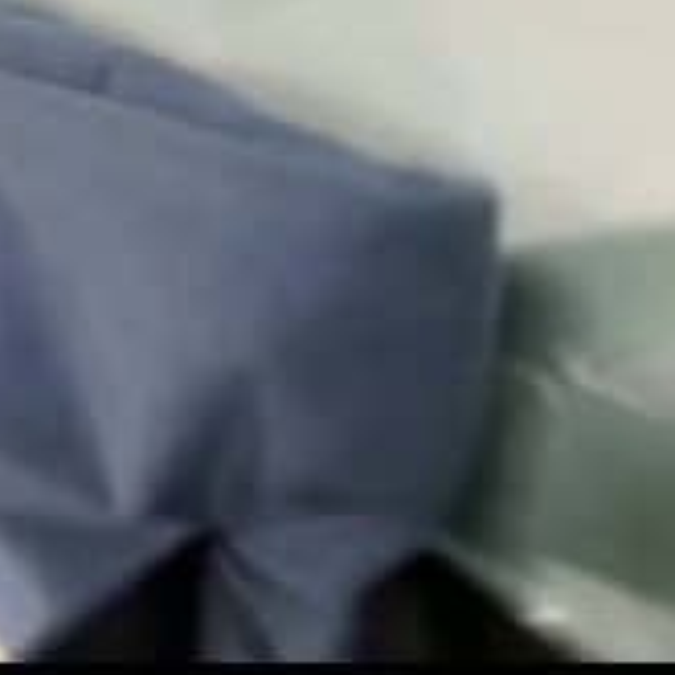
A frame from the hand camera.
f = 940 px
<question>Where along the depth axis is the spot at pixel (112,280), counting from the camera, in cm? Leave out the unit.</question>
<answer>17.9</answer>
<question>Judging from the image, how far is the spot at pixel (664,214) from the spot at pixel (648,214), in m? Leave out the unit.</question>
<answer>0.002</answer>
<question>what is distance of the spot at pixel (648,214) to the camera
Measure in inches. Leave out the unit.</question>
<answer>4.5</answer>
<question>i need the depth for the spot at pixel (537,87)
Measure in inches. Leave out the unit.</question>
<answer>4.6</answer>
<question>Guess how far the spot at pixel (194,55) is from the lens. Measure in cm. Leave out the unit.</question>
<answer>15.5</answer>
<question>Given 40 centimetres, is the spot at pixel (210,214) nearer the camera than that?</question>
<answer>Yes.</answer>
